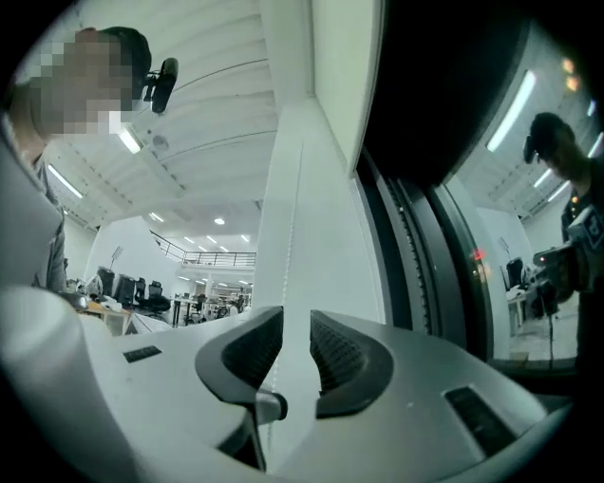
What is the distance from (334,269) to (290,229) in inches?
4.81

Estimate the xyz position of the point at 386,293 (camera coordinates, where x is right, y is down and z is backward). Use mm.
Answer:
(148, 91, -223)

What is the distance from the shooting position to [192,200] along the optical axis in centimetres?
176.7

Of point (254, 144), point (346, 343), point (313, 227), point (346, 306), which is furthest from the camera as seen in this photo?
point (254, 144)

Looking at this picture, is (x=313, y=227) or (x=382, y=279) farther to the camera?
(x=313, y=227)

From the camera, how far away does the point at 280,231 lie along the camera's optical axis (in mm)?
299

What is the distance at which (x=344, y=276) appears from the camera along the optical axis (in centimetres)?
25.6

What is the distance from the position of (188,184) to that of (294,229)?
233.1cm

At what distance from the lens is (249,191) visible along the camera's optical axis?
1747mm

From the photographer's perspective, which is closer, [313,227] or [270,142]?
[313,227]

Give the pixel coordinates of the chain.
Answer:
(289, 255)

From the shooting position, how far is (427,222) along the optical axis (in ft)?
0.694

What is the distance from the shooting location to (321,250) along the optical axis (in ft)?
0.917

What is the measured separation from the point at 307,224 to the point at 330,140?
0.358 m

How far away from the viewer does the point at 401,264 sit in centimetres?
22.9

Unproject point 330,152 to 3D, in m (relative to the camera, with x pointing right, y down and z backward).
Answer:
(0.094, -0.285, -0.410)

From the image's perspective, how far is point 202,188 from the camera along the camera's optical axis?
1.767m

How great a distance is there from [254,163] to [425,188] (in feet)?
5.705
